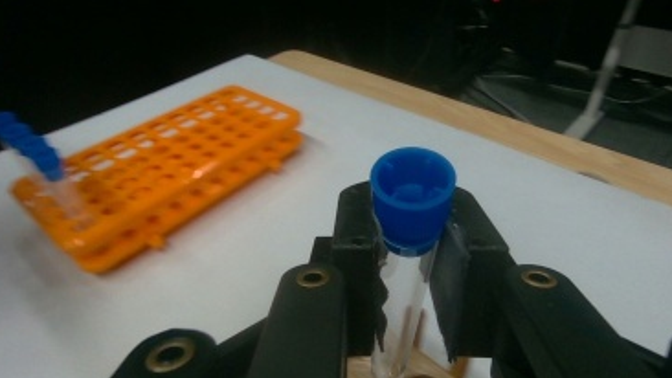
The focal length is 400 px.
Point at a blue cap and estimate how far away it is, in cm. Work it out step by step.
Pixel: (414, 173)
Edge pixels: (413, 147), (413, 254)
Span in the image = 254 − 147 = 107 px
Real span ≈ 2.0 cm
Distance from the camera = focal length × real span / span in the image = 400 × 2.0 / 107 = 7.5 cm
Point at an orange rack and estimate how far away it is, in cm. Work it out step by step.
Pixel: (162, 171)
Edge pixels: (46, 232), (301, 118)
Span in the image = √((301 − 46)² + (232 − 118)²) = 279 px
Real span ≈ 23.7 cm
Distance from the camera = focal length × real span / span in the image = 400 × 23.7 / 279 = 34.0 cm
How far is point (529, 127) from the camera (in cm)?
51.5
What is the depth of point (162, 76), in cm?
116.6
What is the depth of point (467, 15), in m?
1.78
